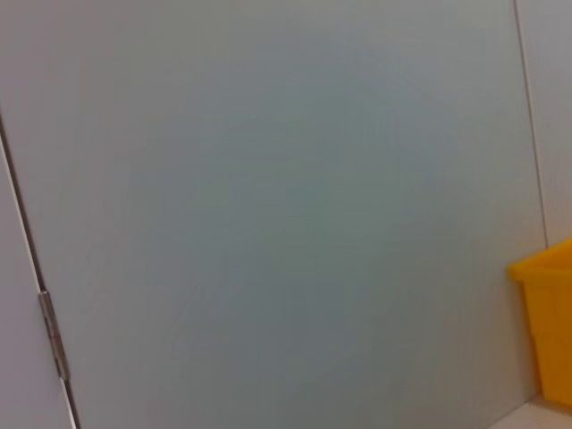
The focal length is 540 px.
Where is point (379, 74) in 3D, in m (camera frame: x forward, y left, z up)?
(0.367, -0.067, 0.096)

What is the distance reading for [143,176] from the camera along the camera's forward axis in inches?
11.05

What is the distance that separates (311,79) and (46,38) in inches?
5.96

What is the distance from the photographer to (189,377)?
0.30m

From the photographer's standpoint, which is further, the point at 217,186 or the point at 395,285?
the point at 395,285

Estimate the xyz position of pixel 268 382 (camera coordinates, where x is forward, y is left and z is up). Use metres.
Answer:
(0.323, 0.007, -0.098)

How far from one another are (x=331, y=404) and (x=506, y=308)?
183 millimetres

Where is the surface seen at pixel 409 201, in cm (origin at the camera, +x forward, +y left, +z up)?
(38.4, -9.2, 1.1)

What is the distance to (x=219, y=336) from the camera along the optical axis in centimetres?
30.5

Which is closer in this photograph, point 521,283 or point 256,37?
point 256,37

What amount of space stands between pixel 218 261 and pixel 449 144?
0.20m

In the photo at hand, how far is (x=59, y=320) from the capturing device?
0.26 metres

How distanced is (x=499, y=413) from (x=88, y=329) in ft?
1.10

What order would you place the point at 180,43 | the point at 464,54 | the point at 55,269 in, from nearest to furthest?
the point at 55,269 → the point at 180,43 → the point at 464,54

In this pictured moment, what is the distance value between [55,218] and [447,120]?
280 millimetres

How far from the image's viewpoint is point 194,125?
0.30 meters

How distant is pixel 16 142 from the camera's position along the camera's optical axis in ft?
0.82

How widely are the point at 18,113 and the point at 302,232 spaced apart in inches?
6.60

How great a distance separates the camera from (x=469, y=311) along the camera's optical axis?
419 millimetres

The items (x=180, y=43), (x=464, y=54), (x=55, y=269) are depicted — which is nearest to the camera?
(x=55, y=269)

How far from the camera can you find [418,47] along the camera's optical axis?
0.39 meters

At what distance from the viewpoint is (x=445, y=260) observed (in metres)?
0.40

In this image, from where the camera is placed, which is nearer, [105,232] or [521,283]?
[105,232]
